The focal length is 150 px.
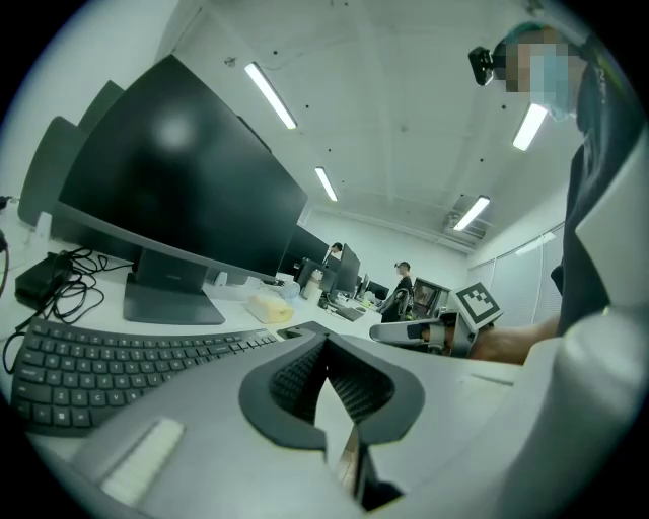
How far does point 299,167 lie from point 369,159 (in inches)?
75.87

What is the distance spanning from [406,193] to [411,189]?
20.1cm

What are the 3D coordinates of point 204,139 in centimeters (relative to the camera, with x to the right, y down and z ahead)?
(-22.7, -22.6, 20.1)

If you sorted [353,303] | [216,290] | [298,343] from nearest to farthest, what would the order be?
[298,343]
[216,290]
[353,303]

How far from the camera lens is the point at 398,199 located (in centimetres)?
369.9

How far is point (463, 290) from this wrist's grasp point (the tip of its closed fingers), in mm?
198

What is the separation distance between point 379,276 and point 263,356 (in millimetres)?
4224

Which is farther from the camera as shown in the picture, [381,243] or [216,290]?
[381,243]

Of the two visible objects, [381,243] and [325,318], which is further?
[381,243]

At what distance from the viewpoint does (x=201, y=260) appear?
0.884ft

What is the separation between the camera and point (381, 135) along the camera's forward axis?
2.223 m

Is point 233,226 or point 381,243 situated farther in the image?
point 381,243

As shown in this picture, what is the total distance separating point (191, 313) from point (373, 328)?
0.355 meters

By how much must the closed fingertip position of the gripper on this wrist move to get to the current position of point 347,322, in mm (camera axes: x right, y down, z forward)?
(122, 309, 702)

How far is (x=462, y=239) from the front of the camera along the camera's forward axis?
10.849 ft

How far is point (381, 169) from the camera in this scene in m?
3.011

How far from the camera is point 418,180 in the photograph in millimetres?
2870

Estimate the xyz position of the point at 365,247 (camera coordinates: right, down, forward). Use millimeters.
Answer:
(1190, -299, 4287)

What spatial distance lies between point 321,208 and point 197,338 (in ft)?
16.634

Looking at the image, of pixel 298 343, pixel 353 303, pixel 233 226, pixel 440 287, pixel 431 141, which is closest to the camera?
pixel 298 343

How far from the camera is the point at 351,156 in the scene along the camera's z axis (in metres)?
2.974

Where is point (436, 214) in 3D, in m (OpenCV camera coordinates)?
(3.086, -1.207, 3.563)

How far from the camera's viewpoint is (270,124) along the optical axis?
2.551 metres

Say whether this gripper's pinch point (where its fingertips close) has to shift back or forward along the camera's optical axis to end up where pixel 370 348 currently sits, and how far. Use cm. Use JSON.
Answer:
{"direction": "back", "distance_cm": 3.2}

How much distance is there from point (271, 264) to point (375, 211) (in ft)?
15.296

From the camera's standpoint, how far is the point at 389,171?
2.930 metres

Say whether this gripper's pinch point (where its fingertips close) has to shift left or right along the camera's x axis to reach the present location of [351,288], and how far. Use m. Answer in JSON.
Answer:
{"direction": "right", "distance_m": 0.221}
